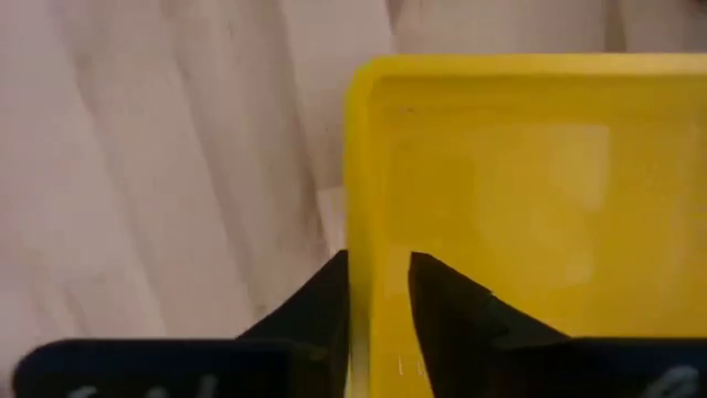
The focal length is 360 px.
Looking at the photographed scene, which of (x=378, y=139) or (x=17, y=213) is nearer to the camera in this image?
(x=378, y=139)

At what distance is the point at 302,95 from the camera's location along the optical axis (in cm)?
16.0

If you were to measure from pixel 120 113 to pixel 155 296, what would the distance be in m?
0.092

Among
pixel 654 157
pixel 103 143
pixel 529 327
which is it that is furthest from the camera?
pixel 103 143

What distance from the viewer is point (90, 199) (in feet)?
0.569

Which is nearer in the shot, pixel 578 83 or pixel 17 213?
pixel 578 83

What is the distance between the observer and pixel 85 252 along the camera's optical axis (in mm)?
180

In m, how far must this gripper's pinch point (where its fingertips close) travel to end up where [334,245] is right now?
0.069

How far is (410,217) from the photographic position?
14.5 cm

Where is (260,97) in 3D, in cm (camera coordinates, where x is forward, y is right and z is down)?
(16.1, -4.0, -4.7)

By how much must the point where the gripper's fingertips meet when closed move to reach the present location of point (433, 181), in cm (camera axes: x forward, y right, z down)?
(3.3, 2.2, -2.7)

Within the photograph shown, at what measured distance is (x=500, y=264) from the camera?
0.499 feet

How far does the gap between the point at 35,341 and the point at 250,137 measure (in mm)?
164

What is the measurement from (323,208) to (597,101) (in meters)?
0.118

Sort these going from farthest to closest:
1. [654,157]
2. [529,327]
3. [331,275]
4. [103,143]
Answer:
[103,143], [654,157], [331,275], [529,327]

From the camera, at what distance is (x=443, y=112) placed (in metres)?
0.133

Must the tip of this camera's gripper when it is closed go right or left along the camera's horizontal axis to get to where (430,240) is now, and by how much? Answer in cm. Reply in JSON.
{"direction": "right", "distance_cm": 2.2}

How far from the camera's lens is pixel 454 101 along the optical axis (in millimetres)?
129

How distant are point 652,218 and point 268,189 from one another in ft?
0.551

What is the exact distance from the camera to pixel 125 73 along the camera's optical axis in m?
0.160

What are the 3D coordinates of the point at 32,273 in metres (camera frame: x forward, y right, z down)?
(0.183, -0.163, 0.037)

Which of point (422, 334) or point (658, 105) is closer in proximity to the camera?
point (422, 334)

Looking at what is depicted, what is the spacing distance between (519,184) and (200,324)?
0.169 m

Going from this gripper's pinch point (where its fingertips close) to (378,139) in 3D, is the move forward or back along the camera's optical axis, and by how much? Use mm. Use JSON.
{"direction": "forward", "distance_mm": 26}

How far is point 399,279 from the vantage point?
14.8cm

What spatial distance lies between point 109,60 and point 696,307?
0.933 ft

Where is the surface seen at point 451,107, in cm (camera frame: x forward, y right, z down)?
(13.2, 3.7, -3.5)
